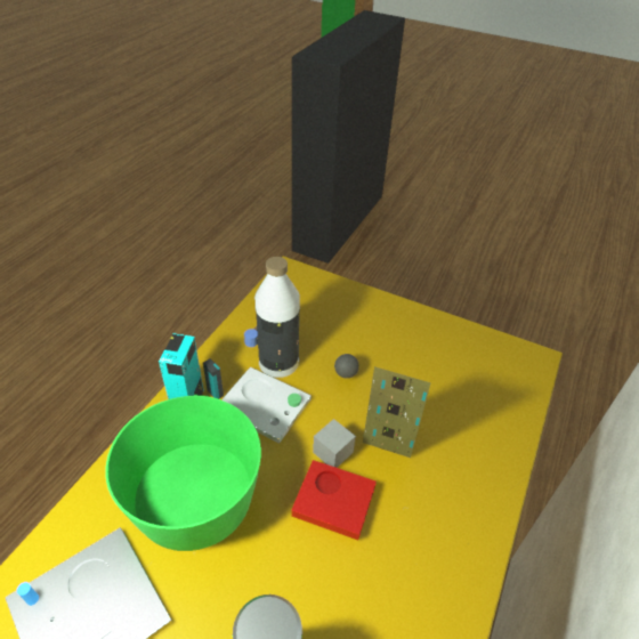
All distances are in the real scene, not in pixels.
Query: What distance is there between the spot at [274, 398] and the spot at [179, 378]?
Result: Roughly 0.156 metres.
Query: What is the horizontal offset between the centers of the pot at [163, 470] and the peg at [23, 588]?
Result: Roughly 0.214 metres.
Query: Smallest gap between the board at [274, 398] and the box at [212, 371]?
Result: Roughly 0.006 metres.
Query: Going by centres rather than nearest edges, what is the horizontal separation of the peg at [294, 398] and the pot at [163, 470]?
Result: Roughly 0.201 metres.
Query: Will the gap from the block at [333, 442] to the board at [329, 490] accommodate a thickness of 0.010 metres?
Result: Nope.
